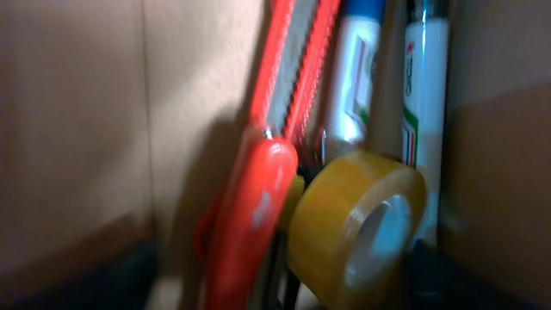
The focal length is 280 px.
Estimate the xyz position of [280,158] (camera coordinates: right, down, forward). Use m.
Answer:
(0.001, 0.001, 0.085)

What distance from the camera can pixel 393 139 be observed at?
0.120m

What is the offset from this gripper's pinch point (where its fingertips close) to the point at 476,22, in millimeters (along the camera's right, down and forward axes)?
(75, -83, 8)

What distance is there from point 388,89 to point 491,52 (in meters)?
0.036

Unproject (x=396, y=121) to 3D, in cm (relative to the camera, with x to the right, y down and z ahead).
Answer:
(5.1, -1.5, 11.9)

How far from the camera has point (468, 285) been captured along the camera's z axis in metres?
0.066

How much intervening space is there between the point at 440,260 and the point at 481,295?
1.6cm

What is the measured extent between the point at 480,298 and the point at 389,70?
3.42 inches

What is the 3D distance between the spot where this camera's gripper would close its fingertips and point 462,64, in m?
0.103

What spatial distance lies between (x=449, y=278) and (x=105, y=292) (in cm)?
8.8

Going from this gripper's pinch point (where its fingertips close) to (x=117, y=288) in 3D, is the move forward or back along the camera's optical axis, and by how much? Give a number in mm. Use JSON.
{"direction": "back", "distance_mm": 20}

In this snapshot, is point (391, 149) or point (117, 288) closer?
point (117, 288)

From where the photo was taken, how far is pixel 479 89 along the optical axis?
0.101 meters

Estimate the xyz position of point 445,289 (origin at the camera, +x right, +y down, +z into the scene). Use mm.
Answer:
(44, 35, 72)

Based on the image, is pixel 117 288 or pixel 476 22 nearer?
pixel 117 288

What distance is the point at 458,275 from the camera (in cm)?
7.0

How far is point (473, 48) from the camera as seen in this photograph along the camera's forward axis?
10.4 cm

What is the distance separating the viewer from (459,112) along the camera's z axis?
111mm

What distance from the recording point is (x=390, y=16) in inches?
4.45

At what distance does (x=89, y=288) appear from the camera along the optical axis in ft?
0.210

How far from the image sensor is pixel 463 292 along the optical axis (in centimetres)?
6.6

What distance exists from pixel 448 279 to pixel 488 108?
6.2 cm
